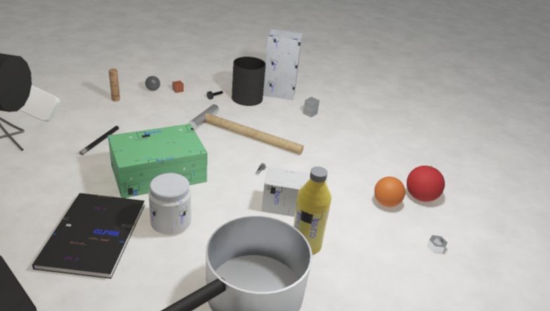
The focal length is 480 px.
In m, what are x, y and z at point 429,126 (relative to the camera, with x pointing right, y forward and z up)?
(0.437, 1.365, 0.083)

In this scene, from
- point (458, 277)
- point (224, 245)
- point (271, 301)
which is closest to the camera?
point (271, 301)

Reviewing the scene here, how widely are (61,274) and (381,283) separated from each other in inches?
21.75

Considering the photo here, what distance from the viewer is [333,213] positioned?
1013mm

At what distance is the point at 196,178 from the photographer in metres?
1.042

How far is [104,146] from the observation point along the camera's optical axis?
1136mm

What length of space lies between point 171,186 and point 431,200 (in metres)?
0.556

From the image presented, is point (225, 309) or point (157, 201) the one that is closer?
point (225, 309)

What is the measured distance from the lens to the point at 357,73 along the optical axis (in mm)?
1625

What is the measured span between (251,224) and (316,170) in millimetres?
148

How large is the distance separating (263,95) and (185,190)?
0.574 m

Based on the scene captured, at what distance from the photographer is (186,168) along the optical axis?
3.332ft

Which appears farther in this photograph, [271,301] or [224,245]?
[224,245]

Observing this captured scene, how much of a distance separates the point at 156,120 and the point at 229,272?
55.0cm

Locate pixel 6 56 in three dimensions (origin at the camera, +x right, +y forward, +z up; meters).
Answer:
(-0.408, 0.733, 0.150)

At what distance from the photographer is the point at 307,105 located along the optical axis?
4.375 feet

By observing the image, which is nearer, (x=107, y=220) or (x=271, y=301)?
(x=271, y=301)

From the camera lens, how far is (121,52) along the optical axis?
159.1 centimetres

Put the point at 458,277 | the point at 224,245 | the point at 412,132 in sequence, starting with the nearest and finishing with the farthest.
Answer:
the point at 224,245 < the point at 458,277 < the point at 412,132

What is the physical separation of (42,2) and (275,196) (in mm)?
1491

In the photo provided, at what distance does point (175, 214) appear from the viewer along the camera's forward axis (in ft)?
2.906

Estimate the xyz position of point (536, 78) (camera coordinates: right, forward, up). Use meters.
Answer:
(0.934, 1.731, 0.275)

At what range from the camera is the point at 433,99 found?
1514 mm
